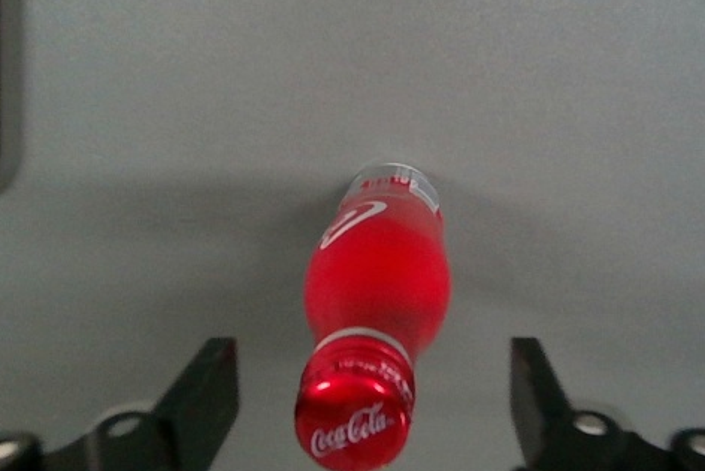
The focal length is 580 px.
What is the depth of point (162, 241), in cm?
30.8
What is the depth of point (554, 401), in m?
0.11
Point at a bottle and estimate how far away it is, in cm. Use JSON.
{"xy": [377, 289], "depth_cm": 15.9}
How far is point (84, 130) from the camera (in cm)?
29.8
